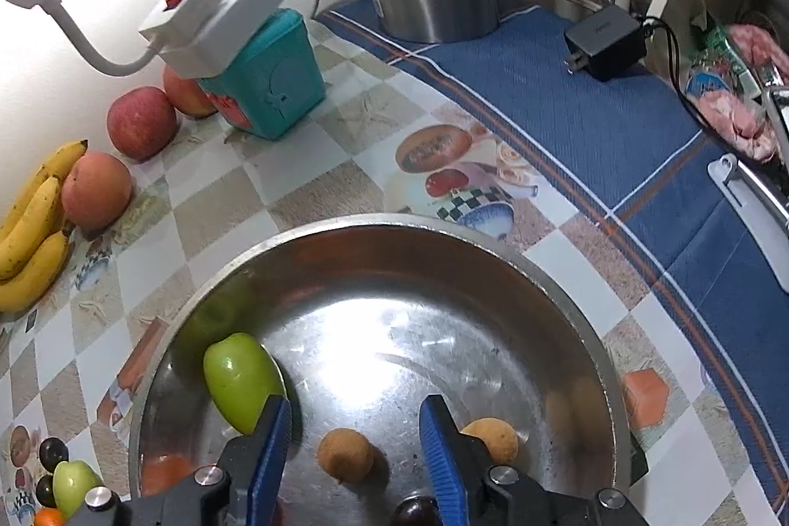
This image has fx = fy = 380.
What's the minimum gripper opening that fits around the small brown fruit? (in centimetres)
Answer: 2.5
Quick one: depth of the small brown fruit? (in centimetres)
Answer: 14.5
